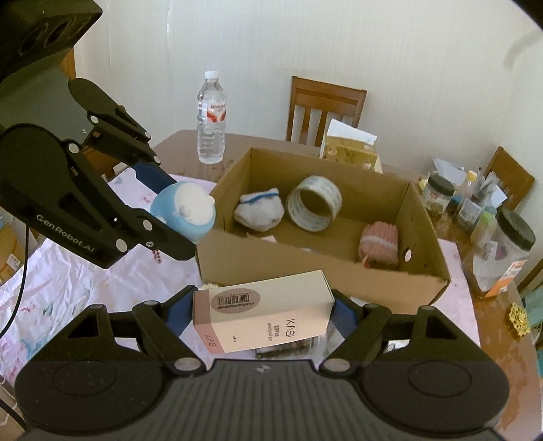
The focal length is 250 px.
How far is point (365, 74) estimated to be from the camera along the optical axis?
1.011 meters

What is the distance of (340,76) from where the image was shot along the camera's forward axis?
1.057 metres

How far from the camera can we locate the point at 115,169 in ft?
2.008

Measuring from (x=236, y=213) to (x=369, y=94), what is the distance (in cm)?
112.8

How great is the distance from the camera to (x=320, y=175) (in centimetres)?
41.3

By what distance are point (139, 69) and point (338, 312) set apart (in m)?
1.763

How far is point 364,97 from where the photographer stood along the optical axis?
1058mm

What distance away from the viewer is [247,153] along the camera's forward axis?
0.394 m

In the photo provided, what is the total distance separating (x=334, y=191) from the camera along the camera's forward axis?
1.250 ft

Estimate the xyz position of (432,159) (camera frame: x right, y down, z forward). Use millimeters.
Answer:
(973, -417, 1164)

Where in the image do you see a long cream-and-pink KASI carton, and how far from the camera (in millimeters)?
(265, 312), 119 millimeters

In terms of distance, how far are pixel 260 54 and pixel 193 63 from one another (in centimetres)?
39.4

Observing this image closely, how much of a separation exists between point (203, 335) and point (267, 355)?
14.3 cm

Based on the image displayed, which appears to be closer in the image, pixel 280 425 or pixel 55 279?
pixel 280 425

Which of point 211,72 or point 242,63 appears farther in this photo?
point 242,63

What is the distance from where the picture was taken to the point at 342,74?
104.8cm

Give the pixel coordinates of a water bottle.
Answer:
[211,119]

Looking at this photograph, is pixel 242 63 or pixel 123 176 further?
pixel 242 63

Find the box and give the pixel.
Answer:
(322, 268)

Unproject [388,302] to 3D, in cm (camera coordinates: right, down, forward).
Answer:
(14.2, 7.9, 25.3)
